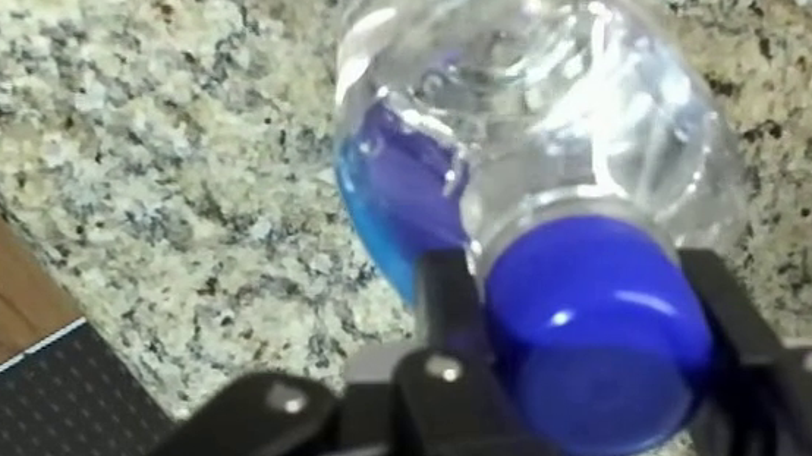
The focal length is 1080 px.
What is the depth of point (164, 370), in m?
0.364
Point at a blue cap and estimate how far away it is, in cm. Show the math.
Location: (594, 310)
Edges: (542, 224), (652, 446)
Apparent size = sqrt((652 - 542)^2 + (446 - 224)^2) = 248 px
Real size: about 3.5 cm
Depth = focal length * real size / apparent size = 1080 * 3.5 / 248 = 15.2 cm
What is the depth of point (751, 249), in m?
0.369
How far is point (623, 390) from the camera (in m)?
0.145
